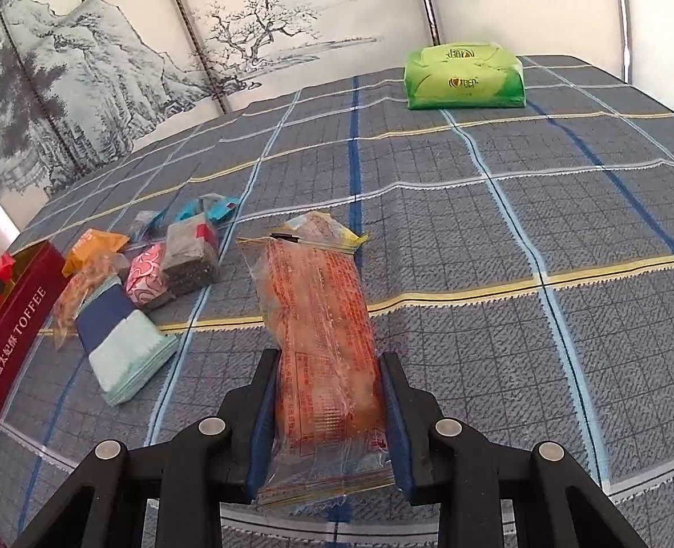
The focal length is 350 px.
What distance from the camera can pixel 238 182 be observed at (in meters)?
0.343

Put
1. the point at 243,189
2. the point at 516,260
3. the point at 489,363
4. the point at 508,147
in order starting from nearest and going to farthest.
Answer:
the point at 489,363 → the point at 516,260 → the point at 508,147 → the point at 243,189

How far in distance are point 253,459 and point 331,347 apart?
0.144ft

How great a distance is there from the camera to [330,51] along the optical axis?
2.029ft

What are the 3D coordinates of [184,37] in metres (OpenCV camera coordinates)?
(-0.337, -0.524, 0.596)

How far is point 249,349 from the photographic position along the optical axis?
18.3cm

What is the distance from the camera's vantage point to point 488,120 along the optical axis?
1.002ft

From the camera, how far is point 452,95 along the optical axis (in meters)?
0.331

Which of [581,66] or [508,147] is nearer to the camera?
[508,147]

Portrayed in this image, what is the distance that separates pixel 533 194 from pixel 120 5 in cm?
88.6

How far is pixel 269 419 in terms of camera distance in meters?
0.086

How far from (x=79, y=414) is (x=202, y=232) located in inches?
6.23

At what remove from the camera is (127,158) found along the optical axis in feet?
2.105

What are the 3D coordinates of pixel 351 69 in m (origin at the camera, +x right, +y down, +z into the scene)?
(0.033, -0.423, 0.641)

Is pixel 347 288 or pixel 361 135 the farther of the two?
pixel 361 135

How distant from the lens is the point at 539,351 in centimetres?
13.6

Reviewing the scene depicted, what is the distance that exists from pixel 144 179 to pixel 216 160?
0.499ft

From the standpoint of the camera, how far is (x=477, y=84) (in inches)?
12.28

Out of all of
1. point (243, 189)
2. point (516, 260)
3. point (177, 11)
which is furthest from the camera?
point (177, 11)

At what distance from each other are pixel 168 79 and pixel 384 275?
773 mm

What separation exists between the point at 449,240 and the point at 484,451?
15.2 cm

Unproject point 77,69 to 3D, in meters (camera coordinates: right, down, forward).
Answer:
(-0.651, -0.514, 0.589)

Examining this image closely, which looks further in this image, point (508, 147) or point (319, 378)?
point (508, 147)
